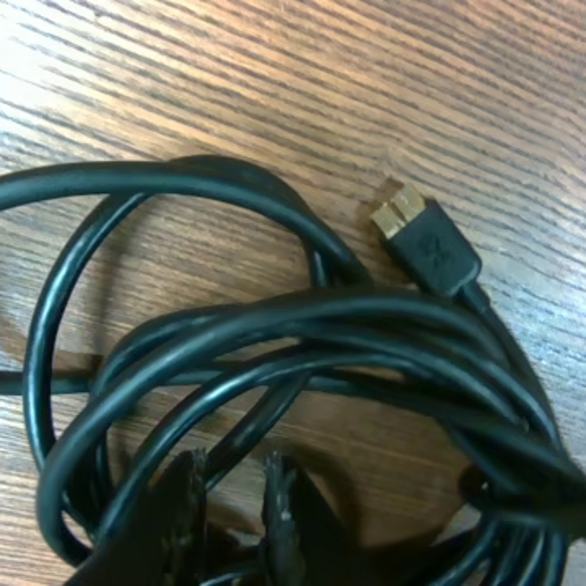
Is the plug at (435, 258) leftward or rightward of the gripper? Easy: right.
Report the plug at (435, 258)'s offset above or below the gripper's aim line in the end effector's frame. Go 2.7 centimeters up.
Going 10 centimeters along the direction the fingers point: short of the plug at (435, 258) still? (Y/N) N
